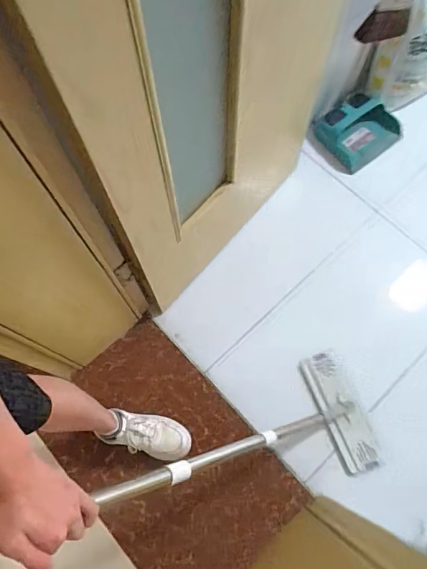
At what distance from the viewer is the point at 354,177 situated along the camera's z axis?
1273 mm

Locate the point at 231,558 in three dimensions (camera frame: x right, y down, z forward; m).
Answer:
(0.044, 0.678, 1.005)

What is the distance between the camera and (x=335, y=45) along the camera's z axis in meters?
0.99

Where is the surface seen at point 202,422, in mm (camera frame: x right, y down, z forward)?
(-30, 377, 1113)

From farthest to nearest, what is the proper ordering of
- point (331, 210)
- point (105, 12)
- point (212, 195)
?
point (331, 210) > point (212, 195) > point (105, 12)

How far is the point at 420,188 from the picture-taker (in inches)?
49.71

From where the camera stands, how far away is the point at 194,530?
104.2 cm

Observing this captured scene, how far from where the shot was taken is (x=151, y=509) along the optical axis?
106.4cm

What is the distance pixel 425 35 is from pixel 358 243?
564mm

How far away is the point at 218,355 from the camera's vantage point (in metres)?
1.34

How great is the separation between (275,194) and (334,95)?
1.105 feet

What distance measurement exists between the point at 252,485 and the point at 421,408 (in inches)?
19.27

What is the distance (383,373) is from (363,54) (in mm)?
849

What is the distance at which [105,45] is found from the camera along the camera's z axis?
56.6 centimetres

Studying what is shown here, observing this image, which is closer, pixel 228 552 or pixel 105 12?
pixel 105 12

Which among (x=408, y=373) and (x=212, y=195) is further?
(x=408, y=373)

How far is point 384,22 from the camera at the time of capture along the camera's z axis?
0.94 m

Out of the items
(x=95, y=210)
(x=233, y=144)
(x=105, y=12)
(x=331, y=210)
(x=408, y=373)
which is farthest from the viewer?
(x=331, y=210)

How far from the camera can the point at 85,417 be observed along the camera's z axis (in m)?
0.85

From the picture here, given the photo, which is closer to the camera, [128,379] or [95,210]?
[95,210]

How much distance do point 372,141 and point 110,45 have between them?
98.9 centimetres

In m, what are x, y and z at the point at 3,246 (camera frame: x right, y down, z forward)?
(-0.307, -0.055, 0.596)

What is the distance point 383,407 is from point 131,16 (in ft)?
3.47
